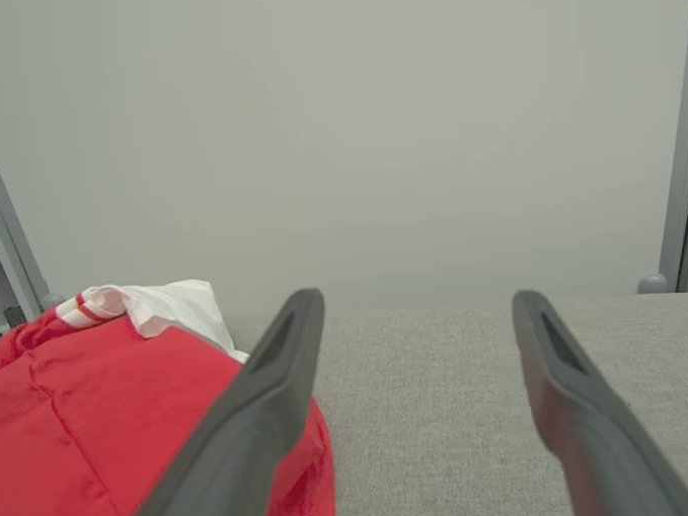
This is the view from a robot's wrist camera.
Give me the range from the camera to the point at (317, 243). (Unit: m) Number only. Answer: 0.756
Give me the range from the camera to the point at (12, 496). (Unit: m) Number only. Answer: 0.221
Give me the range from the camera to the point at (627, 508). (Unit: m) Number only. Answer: 0.056
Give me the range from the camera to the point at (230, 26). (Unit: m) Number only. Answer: 0.659
